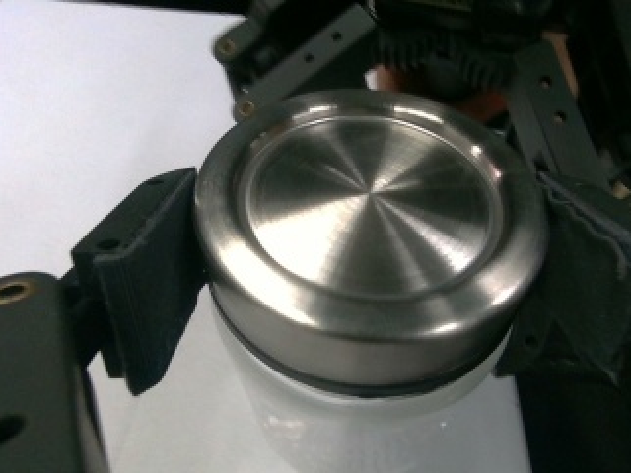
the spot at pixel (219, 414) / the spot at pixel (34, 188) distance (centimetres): 22.3
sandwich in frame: No.
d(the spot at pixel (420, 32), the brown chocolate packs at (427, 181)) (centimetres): Brown chocolate packs not visible.
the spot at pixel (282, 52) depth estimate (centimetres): 13.2
